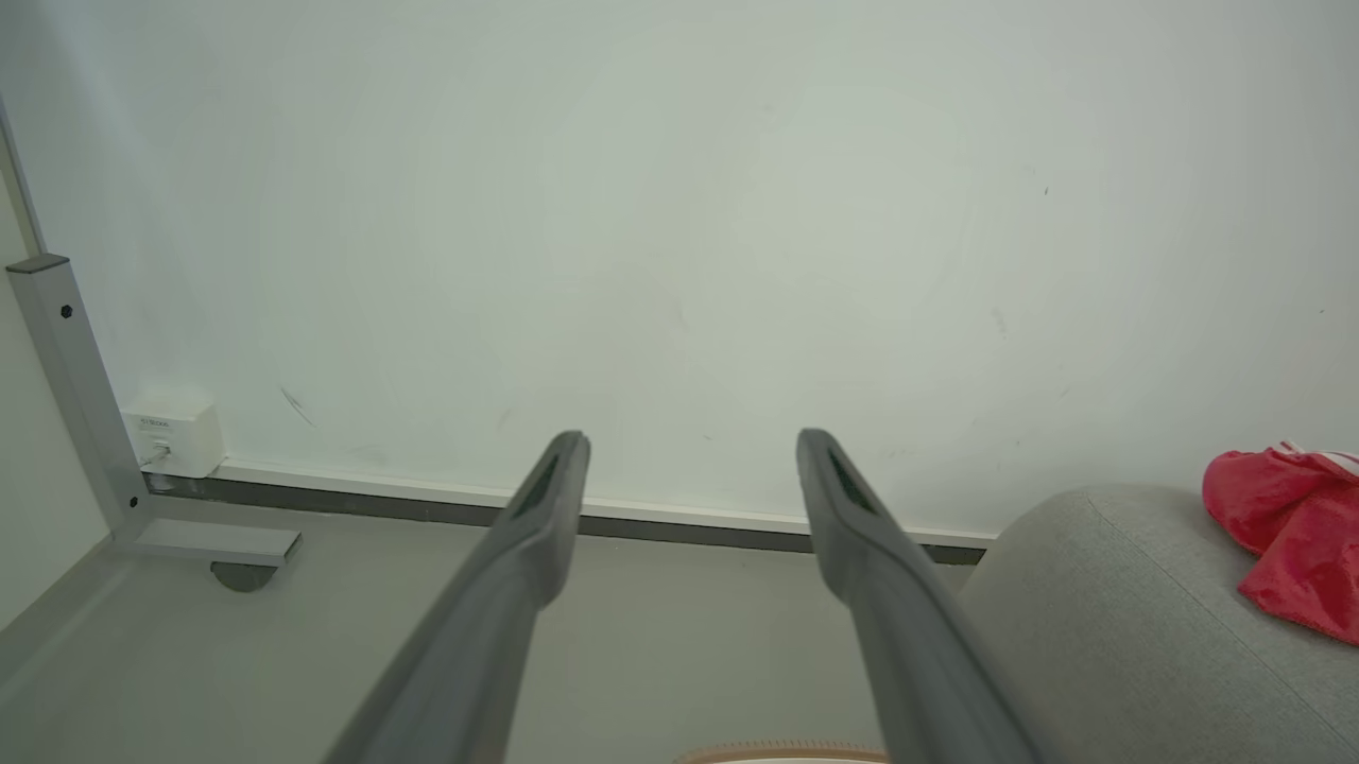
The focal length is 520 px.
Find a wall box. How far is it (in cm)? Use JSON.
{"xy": [171, 436], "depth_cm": 61.5}
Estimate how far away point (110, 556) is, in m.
0.548
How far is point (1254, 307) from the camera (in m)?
0.706
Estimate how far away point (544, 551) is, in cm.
8.2
